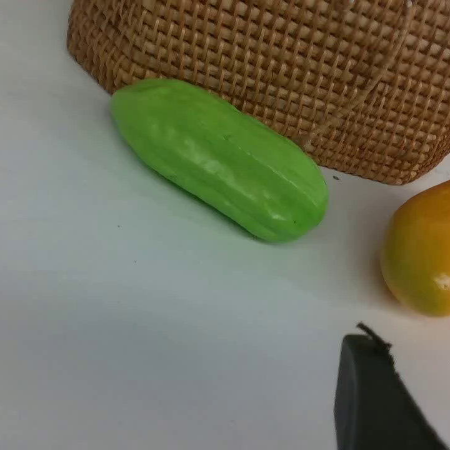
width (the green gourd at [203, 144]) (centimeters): 4.8
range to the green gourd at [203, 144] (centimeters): 27.2
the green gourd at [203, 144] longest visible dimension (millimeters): 123
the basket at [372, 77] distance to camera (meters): 0.300
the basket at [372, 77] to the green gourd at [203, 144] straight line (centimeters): 10.1
